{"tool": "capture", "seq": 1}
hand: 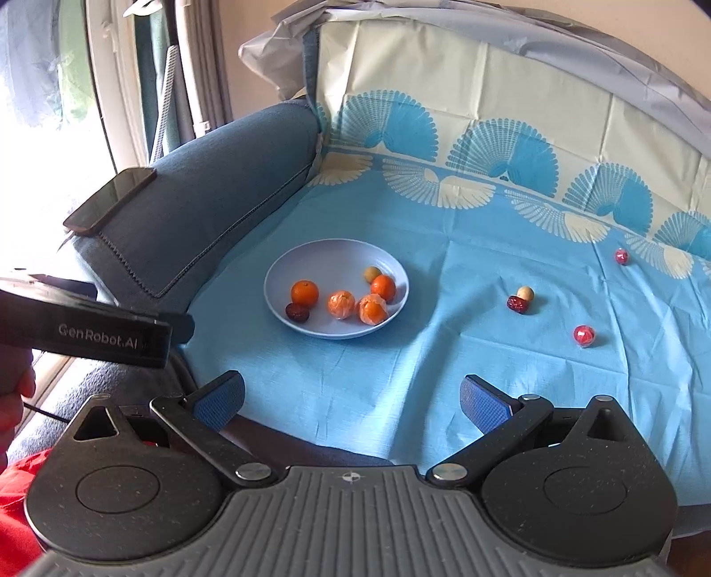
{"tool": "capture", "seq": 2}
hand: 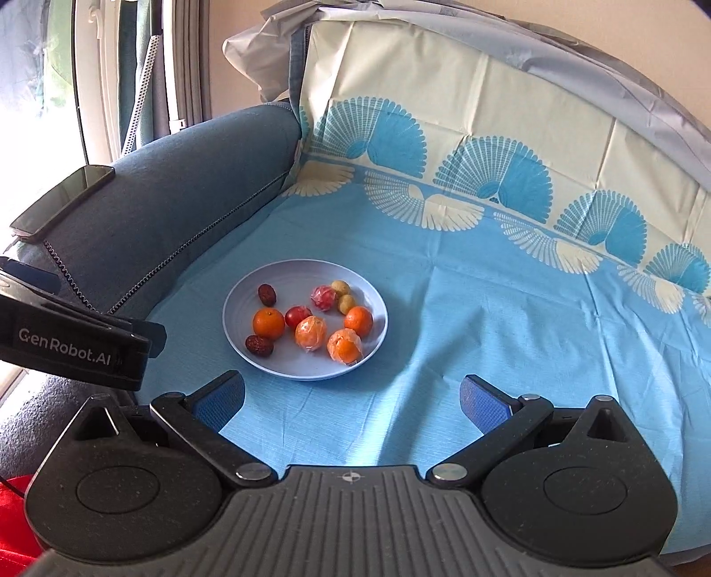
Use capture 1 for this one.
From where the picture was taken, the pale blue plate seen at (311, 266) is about 19.4 inches away.
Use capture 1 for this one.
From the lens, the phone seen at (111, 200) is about 14.0 inches away.
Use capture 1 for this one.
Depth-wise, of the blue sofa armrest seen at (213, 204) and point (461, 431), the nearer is point (461, 431).
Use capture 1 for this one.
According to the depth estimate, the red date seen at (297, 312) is 16.3 inches from the camera.
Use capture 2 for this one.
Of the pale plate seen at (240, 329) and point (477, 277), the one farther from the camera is point (477, 277).
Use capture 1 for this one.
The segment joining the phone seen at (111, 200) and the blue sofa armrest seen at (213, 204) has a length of 6.5 inches.
